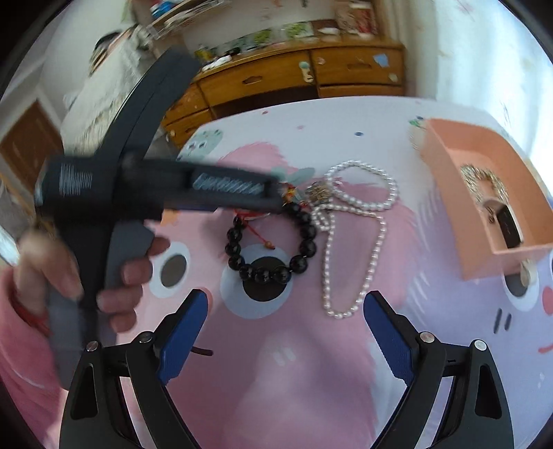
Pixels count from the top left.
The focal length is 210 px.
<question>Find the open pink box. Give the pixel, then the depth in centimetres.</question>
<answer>x=446, y=166, 17.2 centimetres</answer>
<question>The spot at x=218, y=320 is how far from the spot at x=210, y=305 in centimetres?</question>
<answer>1.9 centimetres.</answer>
